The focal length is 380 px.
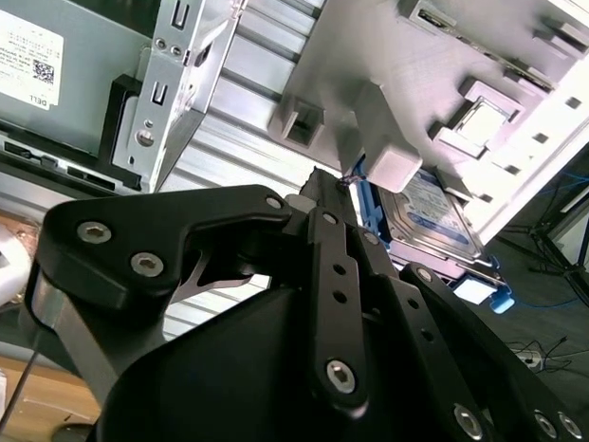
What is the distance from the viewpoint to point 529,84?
308 millimetres

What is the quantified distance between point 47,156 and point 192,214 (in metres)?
0.164

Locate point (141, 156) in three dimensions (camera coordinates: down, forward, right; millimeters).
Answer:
(-34, 201, -82)

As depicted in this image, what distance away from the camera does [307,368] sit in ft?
0.209

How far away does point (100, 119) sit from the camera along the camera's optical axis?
0.203 metres

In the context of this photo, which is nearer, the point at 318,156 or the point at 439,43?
the point at 439,43

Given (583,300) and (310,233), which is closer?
(310,233)

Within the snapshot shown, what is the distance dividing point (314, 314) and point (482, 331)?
0.184 feet

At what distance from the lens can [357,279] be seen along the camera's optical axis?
9.4 cm

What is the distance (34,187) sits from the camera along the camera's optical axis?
0.417 meters

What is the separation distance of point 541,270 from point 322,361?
176.4 cm

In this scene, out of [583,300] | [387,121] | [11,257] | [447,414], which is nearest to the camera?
[447,414]

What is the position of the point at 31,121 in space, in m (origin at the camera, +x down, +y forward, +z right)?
(-0.055, 0.205, -0.145)

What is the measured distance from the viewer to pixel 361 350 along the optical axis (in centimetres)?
7.2

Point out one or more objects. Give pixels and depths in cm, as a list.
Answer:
- disk (434, 214): 30.4 cm

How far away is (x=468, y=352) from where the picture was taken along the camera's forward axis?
99 mm

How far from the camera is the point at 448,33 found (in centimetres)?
29.7

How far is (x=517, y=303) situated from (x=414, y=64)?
164.5 cm
